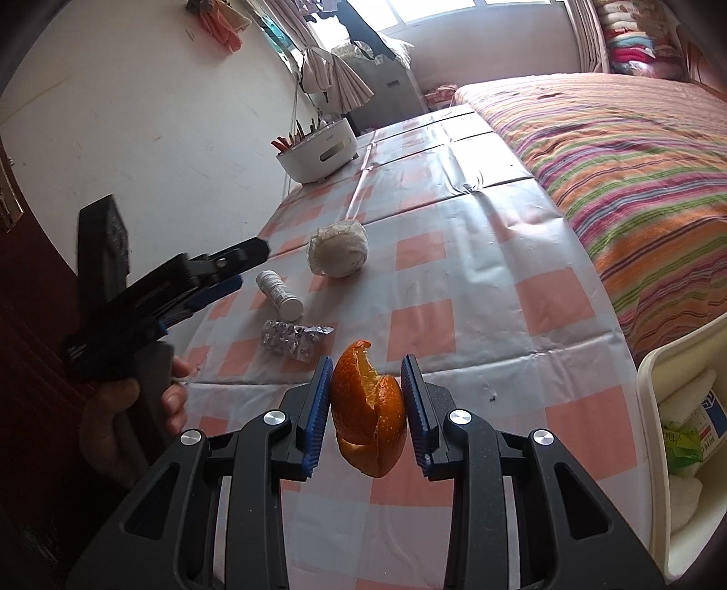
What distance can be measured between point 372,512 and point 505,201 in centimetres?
33.4

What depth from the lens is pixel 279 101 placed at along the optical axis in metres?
1.065

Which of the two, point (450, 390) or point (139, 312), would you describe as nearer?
point (139, 312)

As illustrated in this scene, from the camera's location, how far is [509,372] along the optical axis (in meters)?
0.164

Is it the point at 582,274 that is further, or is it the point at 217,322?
the point at 217,322

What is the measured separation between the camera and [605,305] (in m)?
0.151

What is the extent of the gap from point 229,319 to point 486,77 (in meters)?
2.641

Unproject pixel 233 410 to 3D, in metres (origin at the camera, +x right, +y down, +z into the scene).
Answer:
(-0.138, 0.118, 0.252)

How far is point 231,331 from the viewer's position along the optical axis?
0.359 metres

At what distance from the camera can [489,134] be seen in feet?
1.504

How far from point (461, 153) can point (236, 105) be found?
91.4 centimetres

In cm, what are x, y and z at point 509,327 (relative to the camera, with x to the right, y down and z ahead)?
(10.6, 2.2, 18.5)

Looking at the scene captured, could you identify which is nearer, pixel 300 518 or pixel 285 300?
pixel 300 518

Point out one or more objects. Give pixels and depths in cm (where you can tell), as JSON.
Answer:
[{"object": "bin", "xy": [654, 435]}, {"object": "orange peel", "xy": [369, 410], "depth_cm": 9.6}, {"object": "table", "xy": [499, 253], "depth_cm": 23.9}]

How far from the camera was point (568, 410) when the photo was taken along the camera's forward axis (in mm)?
125

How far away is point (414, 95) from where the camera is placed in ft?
5.263

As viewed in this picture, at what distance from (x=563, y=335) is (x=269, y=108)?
133.6cm

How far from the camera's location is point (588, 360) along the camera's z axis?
0.447ft
